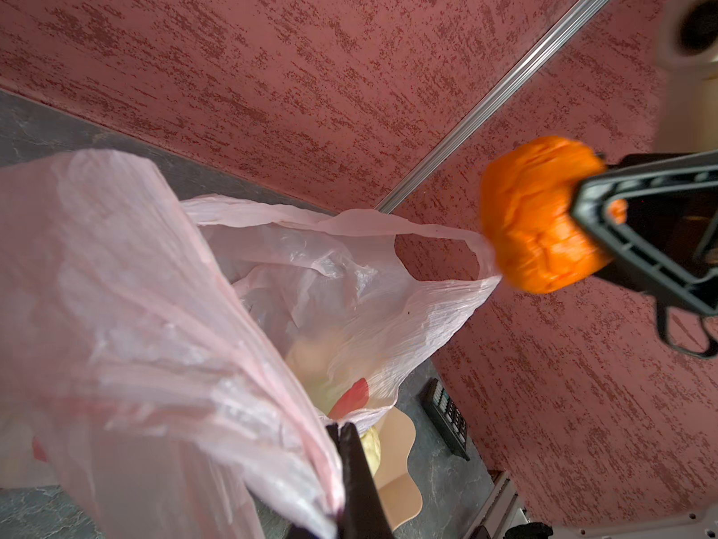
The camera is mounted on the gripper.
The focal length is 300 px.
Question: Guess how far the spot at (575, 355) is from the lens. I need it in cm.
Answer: 68.9 centimeters.

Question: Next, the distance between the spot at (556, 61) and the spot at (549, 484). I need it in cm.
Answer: 91.1 centimeters.

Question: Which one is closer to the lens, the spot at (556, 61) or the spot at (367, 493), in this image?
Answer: The spot at (367, 493).

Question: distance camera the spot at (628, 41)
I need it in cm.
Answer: 67.9 centimeters.

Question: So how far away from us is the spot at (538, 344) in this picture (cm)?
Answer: 73.1 centimeters.

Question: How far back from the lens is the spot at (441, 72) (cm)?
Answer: 68.7 centimeters.

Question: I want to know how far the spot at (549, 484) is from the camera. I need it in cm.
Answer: 69.9 centimeters.

